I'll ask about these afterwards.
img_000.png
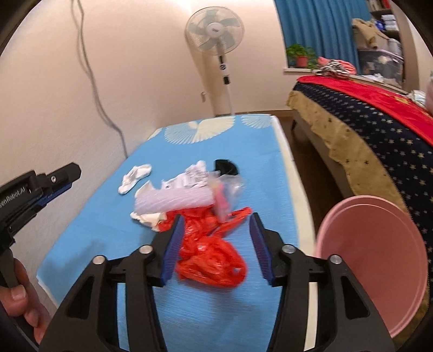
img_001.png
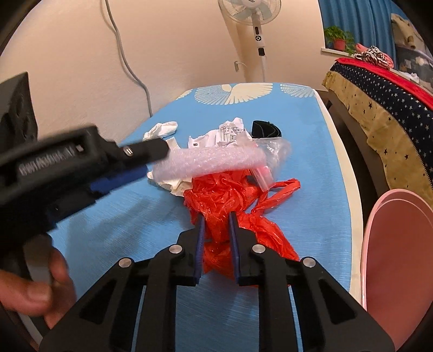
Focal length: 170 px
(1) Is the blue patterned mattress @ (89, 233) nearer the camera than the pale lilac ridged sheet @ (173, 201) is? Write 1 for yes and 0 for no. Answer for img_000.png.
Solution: 0
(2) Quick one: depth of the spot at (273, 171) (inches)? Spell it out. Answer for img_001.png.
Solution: seven inches
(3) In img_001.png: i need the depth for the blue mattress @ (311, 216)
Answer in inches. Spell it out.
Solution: five inches
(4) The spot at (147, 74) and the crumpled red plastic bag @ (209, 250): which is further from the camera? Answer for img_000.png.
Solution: the spot at (147, 74)
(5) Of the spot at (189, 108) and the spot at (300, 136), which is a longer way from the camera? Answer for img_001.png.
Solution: the spot at (189, 108)
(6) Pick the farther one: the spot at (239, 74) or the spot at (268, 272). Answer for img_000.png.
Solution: the spot at (239, 74)
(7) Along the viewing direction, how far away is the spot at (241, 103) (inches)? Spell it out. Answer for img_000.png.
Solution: fifty-nine inches
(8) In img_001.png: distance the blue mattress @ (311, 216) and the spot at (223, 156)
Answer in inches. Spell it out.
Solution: four inches
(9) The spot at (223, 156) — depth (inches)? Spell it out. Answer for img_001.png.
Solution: six inches
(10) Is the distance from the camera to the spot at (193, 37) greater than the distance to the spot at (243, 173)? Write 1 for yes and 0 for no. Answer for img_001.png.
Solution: 1
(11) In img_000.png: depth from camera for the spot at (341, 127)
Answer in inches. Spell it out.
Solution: sixteen inches
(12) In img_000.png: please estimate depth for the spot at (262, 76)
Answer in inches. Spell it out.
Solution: fifty-two inches
